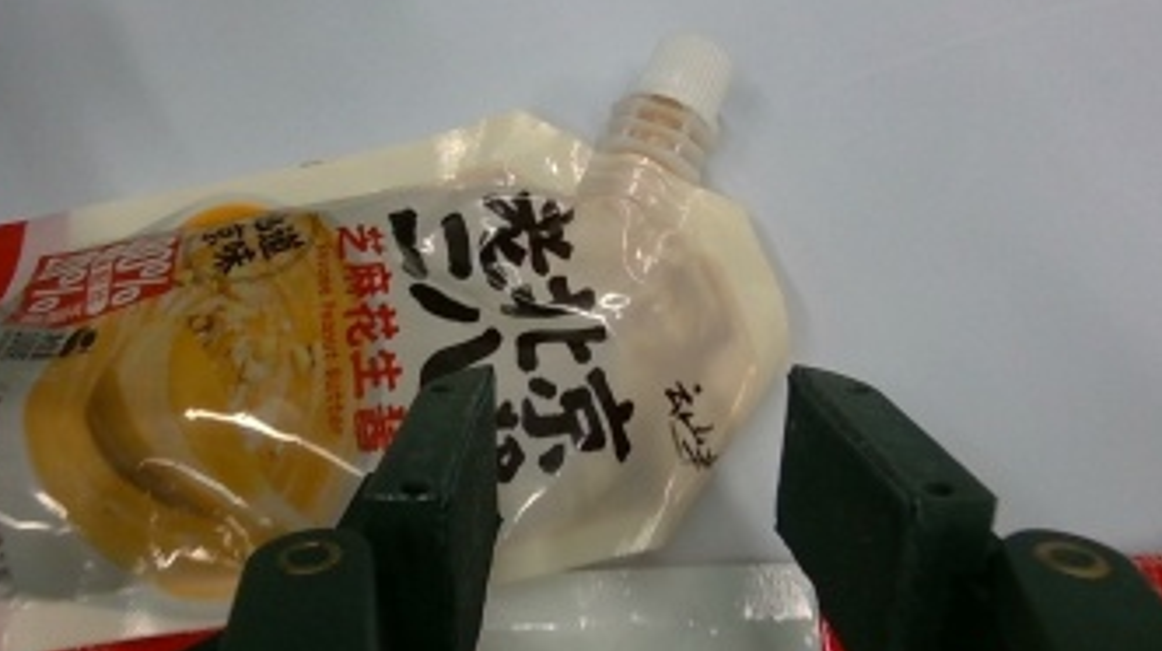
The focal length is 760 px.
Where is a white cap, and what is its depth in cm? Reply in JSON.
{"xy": [687, 71], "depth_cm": 14.7}
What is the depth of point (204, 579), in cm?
11.6
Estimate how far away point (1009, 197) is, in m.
0.156
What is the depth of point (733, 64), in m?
0.168
